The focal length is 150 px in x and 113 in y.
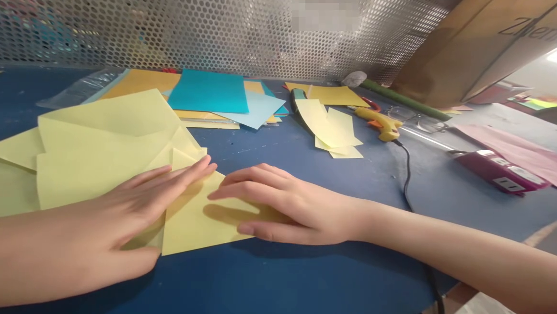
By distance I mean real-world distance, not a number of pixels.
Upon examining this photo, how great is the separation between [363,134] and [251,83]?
0.303m

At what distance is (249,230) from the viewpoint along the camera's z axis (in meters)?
0.126

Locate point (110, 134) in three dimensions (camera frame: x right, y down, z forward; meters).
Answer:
(-0.216, -0.039, 0.156)

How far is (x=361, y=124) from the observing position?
380 millimetres

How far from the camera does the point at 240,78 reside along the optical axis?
0.369 m

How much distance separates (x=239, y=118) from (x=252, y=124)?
30 millimetres

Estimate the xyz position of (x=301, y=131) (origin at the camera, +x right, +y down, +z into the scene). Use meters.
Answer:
(0.041, -0.062, 0.292)

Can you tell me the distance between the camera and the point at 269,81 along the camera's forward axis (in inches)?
16.80

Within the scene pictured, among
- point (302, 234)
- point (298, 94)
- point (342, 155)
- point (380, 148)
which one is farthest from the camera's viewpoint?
point (298, 94)

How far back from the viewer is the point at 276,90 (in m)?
0.390

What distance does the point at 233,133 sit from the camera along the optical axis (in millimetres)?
239

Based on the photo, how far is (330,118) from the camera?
354 millimetres

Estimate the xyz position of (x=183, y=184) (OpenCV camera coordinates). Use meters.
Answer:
(-0.085, 0.033, 0.122)

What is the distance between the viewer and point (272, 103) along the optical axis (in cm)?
32.1

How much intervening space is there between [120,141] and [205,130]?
112mm

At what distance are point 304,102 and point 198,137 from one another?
229 millimetres

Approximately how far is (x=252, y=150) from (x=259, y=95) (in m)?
0.200

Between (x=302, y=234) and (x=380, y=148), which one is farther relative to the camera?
(x=380, y=148)

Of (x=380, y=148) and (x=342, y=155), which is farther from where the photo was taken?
(x=380, y=148)

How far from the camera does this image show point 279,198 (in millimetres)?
130

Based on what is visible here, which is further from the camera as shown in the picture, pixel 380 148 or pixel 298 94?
pixel 298 94

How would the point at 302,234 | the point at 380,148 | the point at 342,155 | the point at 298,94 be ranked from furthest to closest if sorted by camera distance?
the point at 298,94 > the point at 380,148 > the point at 342,155 > the point at 302,234

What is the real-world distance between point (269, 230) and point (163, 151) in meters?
0.172
